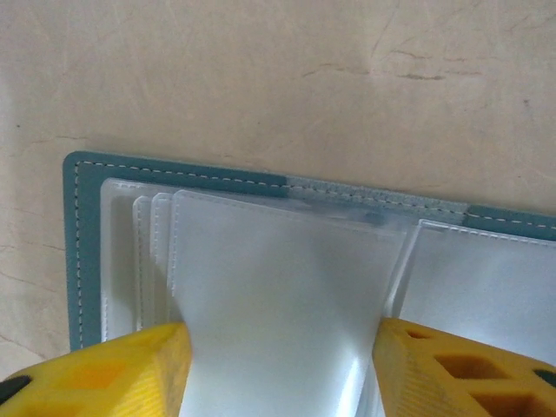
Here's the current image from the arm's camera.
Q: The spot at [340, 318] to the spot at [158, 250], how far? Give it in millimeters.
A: 50 millimeters
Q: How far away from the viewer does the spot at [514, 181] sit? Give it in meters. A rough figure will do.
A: 0.08 meters
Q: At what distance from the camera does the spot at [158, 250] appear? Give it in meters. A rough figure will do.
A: 0.09 meters
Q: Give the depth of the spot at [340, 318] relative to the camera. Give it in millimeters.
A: 87 millimeters
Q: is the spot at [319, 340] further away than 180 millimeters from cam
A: No
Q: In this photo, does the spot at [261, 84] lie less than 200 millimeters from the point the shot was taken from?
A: Yes
